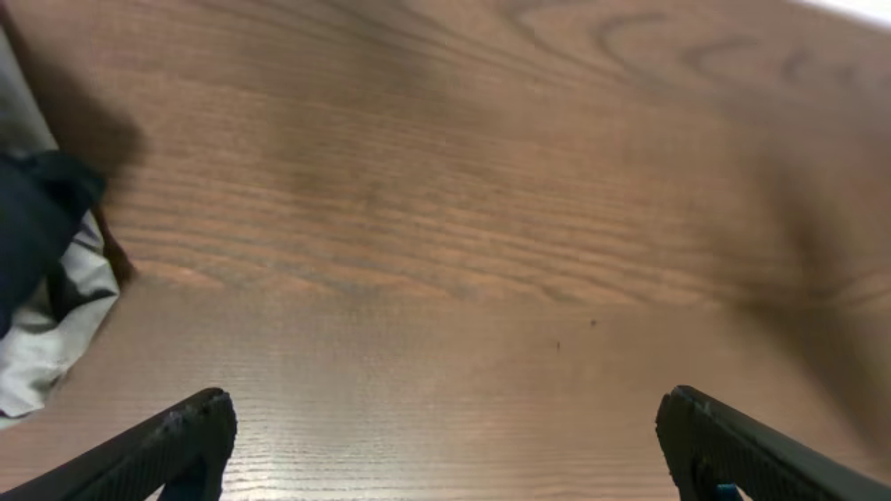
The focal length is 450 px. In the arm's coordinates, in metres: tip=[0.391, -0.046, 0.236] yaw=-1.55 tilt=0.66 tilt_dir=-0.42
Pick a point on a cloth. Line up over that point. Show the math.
Cloth: at (53, 322)
Where the gripper would land: (339, 339)
Offset right in the picture ≈ -0.154 m
Offset up in the picture ≈ 0.013 m
Picture right, in the arm's axes = (cos(yaw), sin(yaw)) = (cos(-1.55), sin(-1.55)) = (0.021, -1.000)
Picture up, in the arm's axes = (-sin(yaw), cos(yaw)) = (1.000, 0.021)
Move = offset right × picture right + offset up × picture up = -0.154 × (0.021, -1.000) + 0.013 × (1.000, 0.021) = (0.010, 0.154) m
Target = tip + move = (0.391, -0.046) + (0.010, 0.154) = (0.401, 0.108) m
Distance to move = √(0.010² + 0.154²) = 0.154 m
Lined up before moving (within 0.02 m)? 0.154 ≥ 0.02, so no
